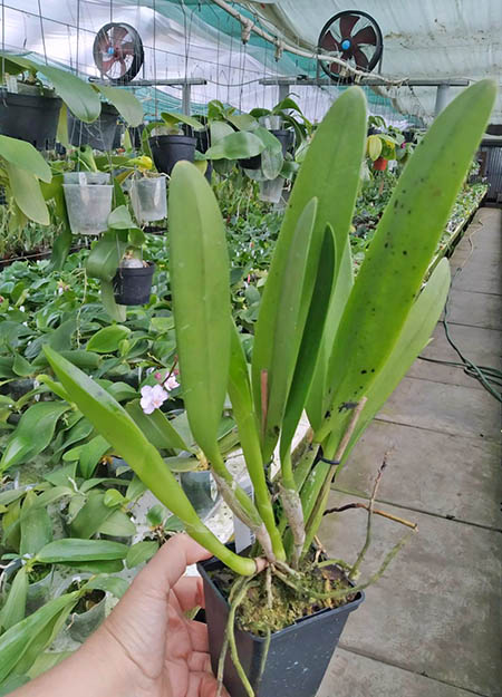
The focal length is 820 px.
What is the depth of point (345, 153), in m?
0.68
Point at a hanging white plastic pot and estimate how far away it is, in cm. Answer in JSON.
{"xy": [88, 202], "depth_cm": 135.4}
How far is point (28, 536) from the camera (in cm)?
105.7
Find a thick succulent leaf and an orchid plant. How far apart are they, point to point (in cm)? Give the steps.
Thick succulent leaf: at (405, 248), depth ≈ 64.0 cm
Orchid plant: at (295, 330), depth ≈ 64.6 cm
Gap across the image ≈ 10.7 cm
Depth gap = 64.6 - 64.0 = 0.6 cm
Straight-line distance = sqrt(gap across the image^2 + depth gap^2) = sqrt(10.7^2 + 0.6^2) = 10.7 cm
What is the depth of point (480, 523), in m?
1.83
